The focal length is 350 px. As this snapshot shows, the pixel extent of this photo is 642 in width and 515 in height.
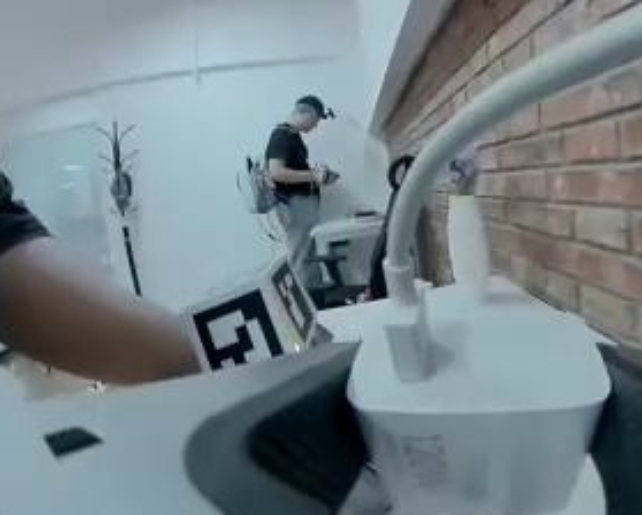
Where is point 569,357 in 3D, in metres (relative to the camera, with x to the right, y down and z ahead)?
(0.053, 0.026, 0.066)

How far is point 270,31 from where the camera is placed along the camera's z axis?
2731mm

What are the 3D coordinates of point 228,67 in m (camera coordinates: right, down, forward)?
(-0.871, -1.519, 2.814)

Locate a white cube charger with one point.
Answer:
(477,410)

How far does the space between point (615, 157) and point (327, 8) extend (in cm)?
313.5

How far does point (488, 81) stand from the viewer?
2.043 feet

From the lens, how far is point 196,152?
9.686 ft

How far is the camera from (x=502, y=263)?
2.384 ft

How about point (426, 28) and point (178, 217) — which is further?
point (178, 217)

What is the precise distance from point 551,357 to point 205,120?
3221 millimetres

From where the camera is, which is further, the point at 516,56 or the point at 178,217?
the point at 178,217

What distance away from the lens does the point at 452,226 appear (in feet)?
2.084

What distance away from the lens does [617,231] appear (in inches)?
12.52

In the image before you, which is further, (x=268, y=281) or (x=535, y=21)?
(x=535, y=21)

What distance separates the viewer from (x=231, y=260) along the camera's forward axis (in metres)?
3.067

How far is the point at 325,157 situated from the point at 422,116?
5.290 ft

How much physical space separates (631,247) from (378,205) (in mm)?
2643

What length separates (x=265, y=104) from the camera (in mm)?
2855
